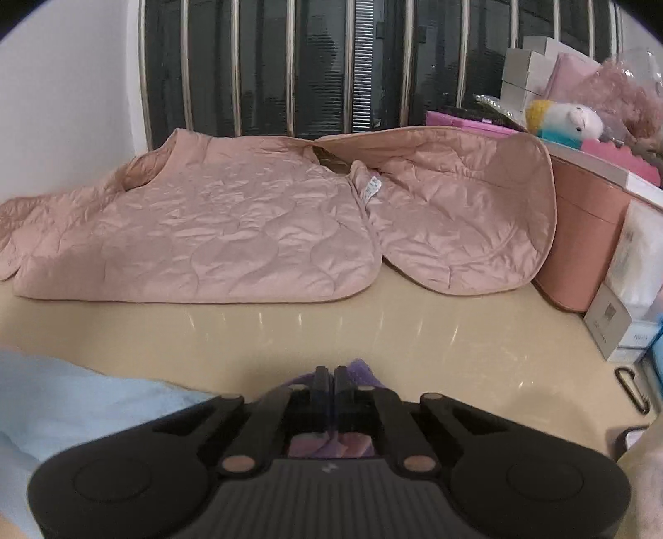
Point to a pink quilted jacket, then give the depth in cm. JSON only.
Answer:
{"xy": [207, 232], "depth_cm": 33.6}

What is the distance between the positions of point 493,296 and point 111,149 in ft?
3.181

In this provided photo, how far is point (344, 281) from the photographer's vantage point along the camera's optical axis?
0.834 ft

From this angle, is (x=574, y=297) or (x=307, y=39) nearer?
(x=574, y=297)

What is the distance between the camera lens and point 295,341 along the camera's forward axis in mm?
216

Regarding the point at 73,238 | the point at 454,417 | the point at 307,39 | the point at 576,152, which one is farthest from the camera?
the point at 307,39

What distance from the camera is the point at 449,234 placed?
0.330 m

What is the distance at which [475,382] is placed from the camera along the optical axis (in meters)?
0.185

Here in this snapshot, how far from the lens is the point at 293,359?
203mm

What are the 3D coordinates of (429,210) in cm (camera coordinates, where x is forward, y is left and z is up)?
(38.5, -13.0, 11.9)

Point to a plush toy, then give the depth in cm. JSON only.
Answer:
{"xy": [567, 120], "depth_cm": 23.7}

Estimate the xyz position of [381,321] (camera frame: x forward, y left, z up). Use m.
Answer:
(0.232, -0.038, -0.016)

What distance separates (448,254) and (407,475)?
282 millimetres

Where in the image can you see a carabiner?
(632, 389)

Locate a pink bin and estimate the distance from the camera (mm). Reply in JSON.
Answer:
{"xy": [588, 232], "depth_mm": 197}

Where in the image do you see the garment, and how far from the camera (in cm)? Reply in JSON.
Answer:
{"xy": [83, 398], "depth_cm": 15.1}

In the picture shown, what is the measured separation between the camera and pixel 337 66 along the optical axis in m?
0.579

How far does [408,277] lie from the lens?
0.278m

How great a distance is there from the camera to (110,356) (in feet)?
0.633

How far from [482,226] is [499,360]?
7.49 inches

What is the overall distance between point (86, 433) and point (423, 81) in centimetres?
82.4

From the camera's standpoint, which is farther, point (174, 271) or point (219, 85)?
point (219, 85)
